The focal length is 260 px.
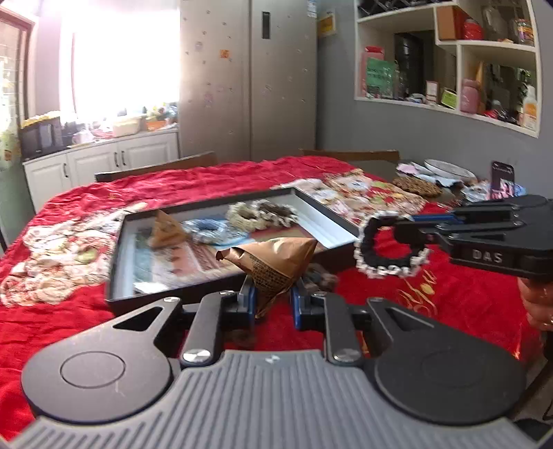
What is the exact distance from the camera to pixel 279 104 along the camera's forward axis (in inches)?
61.39

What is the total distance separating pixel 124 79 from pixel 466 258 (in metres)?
2.508

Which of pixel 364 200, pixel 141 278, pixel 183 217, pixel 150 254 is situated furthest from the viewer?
pixel 364 200

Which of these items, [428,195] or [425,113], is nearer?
[428,195]

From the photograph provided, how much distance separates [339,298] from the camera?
0.098m

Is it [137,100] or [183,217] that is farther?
[137,100]

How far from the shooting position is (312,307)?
10.1 centimetres

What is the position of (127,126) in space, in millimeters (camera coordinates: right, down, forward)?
(-1132, -722, 1677)

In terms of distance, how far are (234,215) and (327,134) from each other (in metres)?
1.485

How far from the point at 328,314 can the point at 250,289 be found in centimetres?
4.8

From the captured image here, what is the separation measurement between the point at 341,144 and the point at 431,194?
3.475ft

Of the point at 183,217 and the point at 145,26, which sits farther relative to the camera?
the point at 145,26

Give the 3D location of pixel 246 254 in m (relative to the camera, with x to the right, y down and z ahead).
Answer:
(-0.014, 0.019, 0.139)

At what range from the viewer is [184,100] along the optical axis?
1343 mm

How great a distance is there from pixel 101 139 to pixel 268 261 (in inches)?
80.15

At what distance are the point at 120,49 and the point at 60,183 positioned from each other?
1.267m

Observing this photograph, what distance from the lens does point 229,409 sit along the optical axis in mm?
42

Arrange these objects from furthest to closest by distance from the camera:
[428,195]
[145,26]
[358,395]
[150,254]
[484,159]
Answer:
[145,26] → [484,159] → [428,195] → [150,254] → [358,395]

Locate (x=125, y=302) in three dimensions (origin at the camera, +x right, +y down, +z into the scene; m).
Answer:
(-0.143, 0.080, 0.211)

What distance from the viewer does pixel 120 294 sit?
24.8cm

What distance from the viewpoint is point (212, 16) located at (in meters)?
1.158

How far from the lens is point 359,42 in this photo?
121.2 centimetres

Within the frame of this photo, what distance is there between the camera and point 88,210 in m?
0.480
